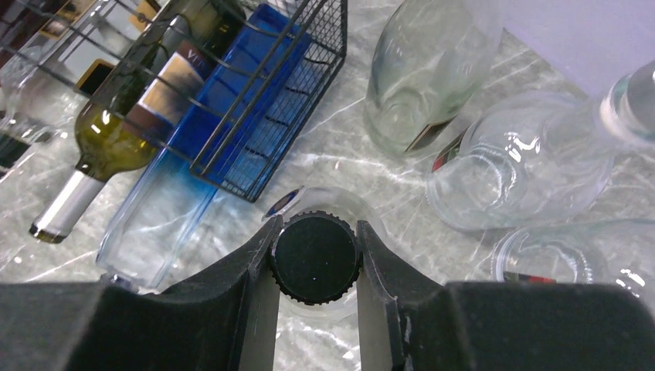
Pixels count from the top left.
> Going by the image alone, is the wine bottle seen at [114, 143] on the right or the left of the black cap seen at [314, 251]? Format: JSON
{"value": "left"}
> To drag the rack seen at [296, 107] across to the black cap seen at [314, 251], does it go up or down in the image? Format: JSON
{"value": "down"}
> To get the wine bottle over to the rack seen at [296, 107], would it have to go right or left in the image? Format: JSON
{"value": "right"}
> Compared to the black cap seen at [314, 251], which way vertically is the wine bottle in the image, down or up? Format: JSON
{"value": "up"}
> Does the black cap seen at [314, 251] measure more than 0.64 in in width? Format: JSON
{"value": true}
